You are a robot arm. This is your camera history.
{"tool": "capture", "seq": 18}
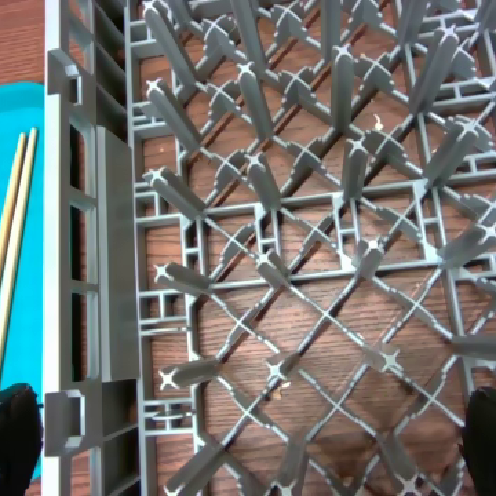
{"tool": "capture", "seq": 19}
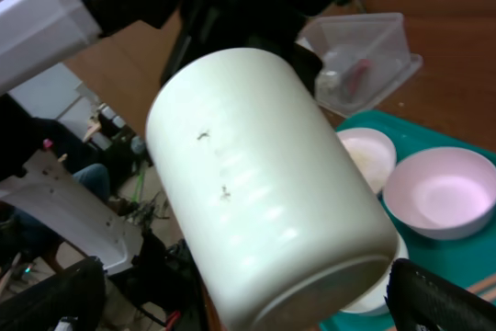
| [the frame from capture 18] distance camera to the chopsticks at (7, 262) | 0.34m |
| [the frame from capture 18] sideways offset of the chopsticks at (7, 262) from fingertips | Left: 0.19m |
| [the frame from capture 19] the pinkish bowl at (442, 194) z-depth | 0.38m |
